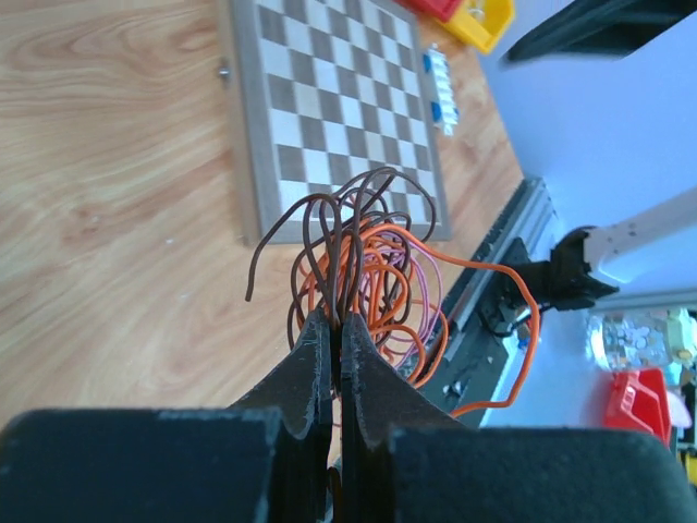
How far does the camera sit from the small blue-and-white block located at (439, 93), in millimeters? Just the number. 601
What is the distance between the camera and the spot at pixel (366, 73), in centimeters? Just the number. 49.4
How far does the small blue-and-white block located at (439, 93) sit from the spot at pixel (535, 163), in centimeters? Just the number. 38.9
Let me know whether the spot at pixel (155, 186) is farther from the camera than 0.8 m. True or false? False.
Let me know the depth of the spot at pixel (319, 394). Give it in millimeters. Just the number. 84
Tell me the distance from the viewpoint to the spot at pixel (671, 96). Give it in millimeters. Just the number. 743
